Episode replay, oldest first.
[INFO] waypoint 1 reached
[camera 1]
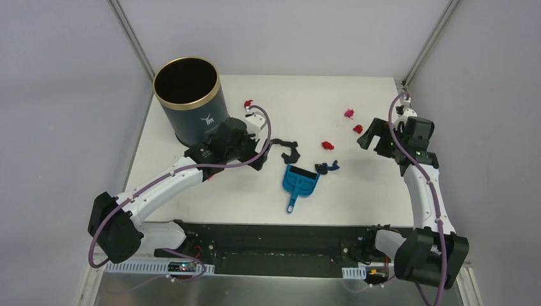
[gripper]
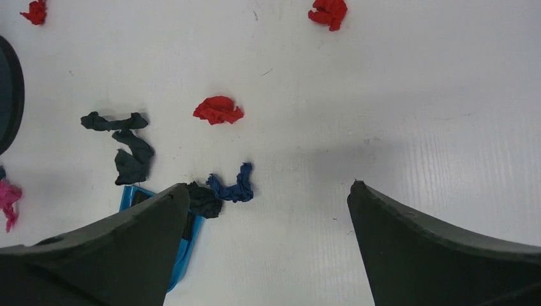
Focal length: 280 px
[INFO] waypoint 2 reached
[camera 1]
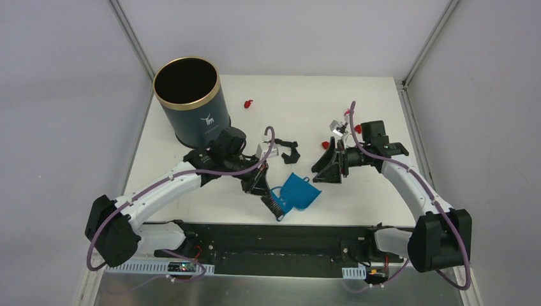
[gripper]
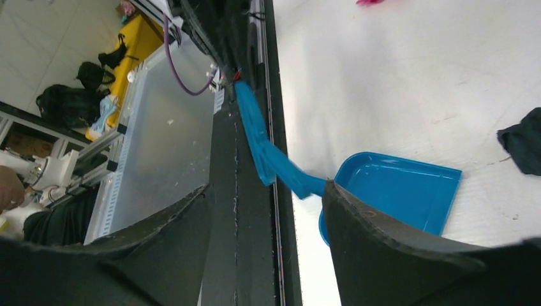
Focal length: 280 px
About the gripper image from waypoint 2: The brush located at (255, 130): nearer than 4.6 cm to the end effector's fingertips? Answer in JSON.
{"value": false}
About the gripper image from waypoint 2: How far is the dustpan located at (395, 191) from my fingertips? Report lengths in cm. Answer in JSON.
{"value_cm": 20.0}
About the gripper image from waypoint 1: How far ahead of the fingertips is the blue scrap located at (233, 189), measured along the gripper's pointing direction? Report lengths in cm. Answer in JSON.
{"value_cm": 9.0}
